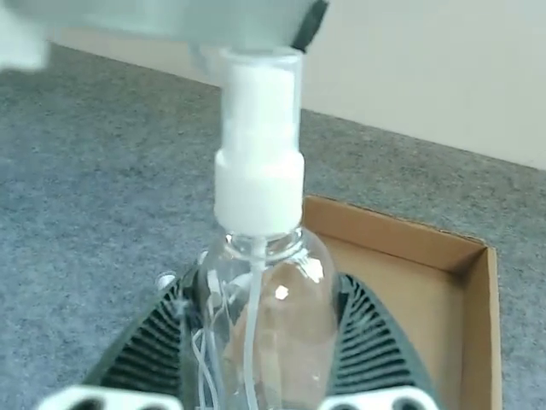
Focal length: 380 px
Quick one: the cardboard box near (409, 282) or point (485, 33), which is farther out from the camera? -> point (485, 33)
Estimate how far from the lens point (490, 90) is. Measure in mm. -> 405
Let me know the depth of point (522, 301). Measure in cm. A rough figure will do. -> 30
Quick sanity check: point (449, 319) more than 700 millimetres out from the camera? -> no
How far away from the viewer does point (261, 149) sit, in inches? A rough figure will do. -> 4
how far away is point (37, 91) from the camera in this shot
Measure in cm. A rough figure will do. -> 51
